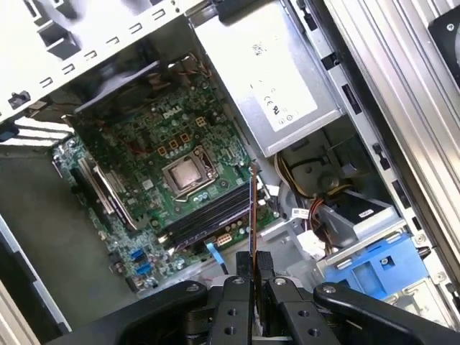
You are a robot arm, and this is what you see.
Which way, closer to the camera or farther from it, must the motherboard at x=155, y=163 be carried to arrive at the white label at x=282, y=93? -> closer
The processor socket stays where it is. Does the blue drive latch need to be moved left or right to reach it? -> left
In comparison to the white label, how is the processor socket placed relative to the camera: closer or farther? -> farther
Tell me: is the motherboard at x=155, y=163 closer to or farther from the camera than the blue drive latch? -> farther
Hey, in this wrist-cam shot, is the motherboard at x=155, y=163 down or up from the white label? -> down
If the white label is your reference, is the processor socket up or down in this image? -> down
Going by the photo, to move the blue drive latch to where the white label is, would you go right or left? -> left
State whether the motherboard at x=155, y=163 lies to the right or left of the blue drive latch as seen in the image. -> left
